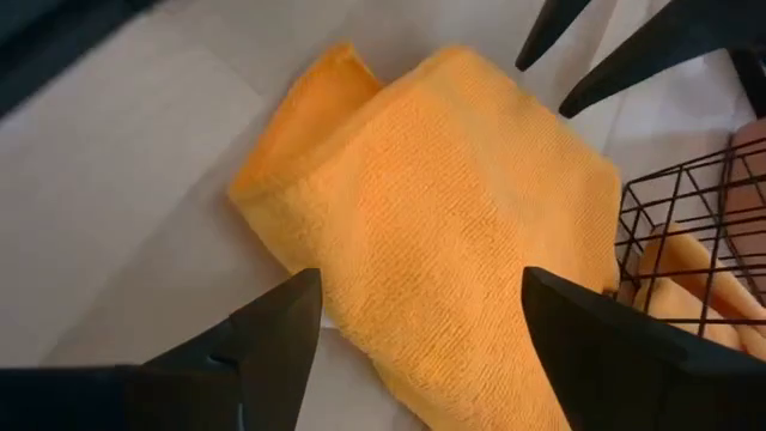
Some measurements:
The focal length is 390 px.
Should the arm shift up or down, in the image from its camera, to be aimed at the yellow towel located at (419, 186)? I'd say up.
Along the approach axis only, how far from the fingertips to the yellow towel located at (419, 186)? Give it in millimeters. 38 mm.
